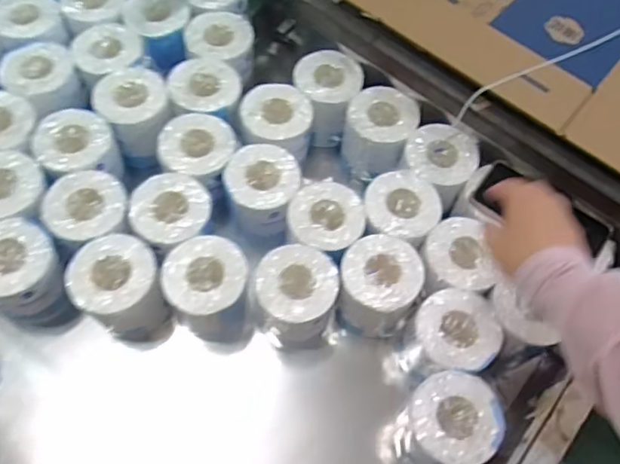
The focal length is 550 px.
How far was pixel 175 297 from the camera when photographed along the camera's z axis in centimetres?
62.8

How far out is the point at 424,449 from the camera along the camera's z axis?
571 mm

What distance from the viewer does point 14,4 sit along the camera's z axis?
83.2 cm

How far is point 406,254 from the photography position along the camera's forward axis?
0.67 m

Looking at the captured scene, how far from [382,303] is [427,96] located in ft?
0.99

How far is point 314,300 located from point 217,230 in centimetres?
24.4

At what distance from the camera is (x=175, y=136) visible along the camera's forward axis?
0.73 m

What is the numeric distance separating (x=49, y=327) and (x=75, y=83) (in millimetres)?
346

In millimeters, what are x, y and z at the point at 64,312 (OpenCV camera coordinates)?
(-331, 108, 740)

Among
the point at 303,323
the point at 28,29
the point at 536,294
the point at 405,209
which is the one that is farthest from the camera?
the point at 28,29

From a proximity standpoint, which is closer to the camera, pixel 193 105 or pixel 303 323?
pixel 303 323

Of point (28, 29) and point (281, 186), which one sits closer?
point (281, 186)

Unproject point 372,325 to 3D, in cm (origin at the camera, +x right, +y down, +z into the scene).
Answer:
(7.8, 11.5, 68.0)

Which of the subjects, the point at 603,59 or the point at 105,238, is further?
the point at 603,59

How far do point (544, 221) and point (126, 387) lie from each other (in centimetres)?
58.8

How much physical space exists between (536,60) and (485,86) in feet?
0.29

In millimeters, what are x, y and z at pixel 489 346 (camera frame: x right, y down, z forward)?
(204, 131, 624)

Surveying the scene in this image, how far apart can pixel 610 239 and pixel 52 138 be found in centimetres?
73.0

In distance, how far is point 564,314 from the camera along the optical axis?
0.43 metres

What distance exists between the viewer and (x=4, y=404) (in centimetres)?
70.4

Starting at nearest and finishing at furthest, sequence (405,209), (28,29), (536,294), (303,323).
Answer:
(536,294), (303,323), (405,209), (28,29)

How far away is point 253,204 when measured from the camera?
702 millimetres

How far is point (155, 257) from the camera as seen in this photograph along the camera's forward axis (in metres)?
0.66
